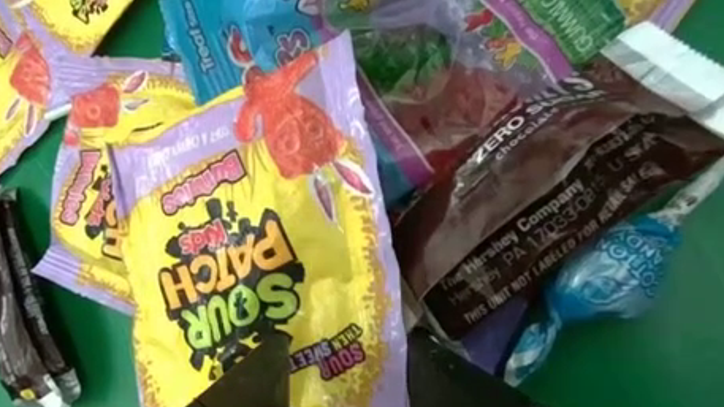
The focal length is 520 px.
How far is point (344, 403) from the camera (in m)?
0.11
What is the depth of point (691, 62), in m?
0.09
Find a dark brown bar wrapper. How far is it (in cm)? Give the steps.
Pixel: (593, 146)
Edge pixels: (501, 118), (586, 240)
Span in the image = √((586 - 501)² + (240 - 118)²) = 149 px
True span ≈ 2.9 cm
Depth = focal length · true span / span in the image = 520 · 2.9 / 149 = 10.1 cm
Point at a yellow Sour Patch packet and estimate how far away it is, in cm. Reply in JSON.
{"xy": [259, 255], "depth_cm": 11.4}
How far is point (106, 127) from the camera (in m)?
0.15
